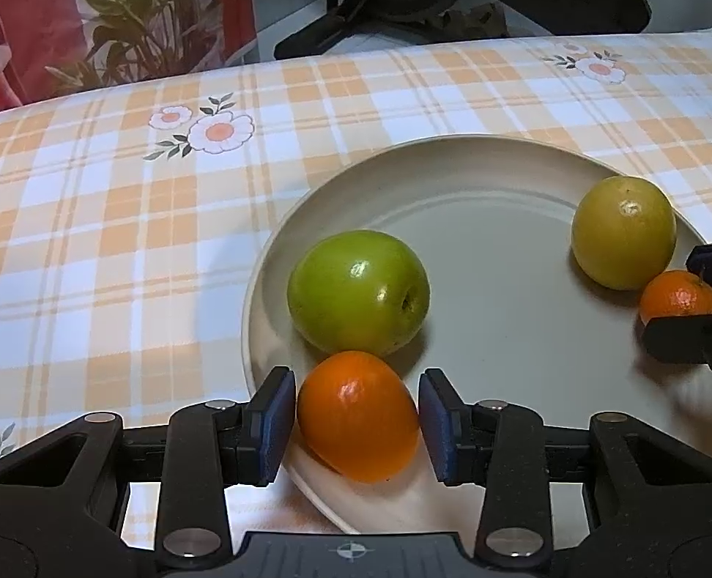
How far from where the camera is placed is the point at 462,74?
0.334 meters

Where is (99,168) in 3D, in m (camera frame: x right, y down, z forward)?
(-0.143, -0.066, 0.277)

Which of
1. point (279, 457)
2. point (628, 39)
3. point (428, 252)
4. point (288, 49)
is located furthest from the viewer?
point (288, 49)

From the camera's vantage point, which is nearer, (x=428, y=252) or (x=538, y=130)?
(x=428, y=252)

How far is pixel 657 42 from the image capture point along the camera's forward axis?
1.261ft

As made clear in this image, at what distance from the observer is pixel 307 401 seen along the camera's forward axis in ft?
0.530

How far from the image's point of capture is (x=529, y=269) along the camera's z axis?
0.225 meters

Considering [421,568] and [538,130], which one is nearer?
[421,568]

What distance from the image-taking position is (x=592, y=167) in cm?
23.6

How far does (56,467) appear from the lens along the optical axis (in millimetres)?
82

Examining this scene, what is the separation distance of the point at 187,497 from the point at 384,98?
28.6 centimetres

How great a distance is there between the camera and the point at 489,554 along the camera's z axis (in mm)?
62

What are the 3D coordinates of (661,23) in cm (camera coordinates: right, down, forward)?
(76.7, -64.6, 109.0)

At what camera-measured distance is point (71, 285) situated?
22.7 cm

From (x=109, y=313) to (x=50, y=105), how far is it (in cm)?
20.7

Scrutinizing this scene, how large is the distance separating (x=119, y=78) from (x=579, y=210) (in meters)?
0.671

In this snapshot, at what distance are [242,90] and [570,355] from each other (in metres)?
0.247

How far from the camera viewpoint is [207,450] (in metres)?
0.088

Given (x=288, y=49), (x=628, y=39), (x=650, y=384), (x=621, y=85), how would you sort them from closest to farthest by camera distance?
1. (x=650, y=384)
2. (x=621, y=85)
3. (x=628, y=39)
4. (x=288, y=49)

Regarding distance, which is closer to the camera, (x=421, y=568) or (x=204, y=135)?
(x=421, y=568)

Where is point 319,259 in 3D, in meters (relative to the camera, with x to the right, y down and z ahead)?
(-0.012, -0.010, 0.178)

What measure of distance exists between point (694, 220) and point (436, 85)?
176 mm

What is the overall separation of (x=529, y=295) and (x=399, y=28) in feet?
4.180
